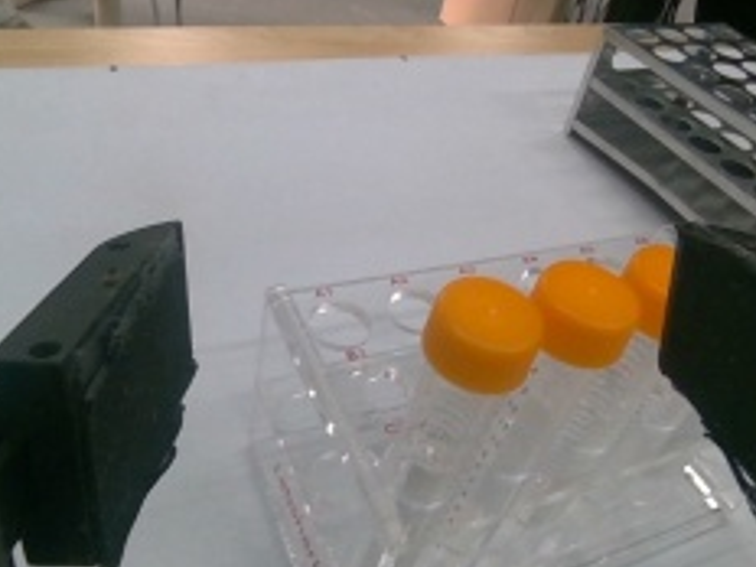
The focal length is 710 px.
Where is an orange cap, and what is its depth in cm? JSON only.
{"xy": [483, 334], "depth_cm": 12.6}
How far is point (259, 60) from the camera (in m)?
0.51
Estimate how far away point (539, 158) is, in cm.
42.9
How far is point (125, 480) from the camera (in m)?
0.07
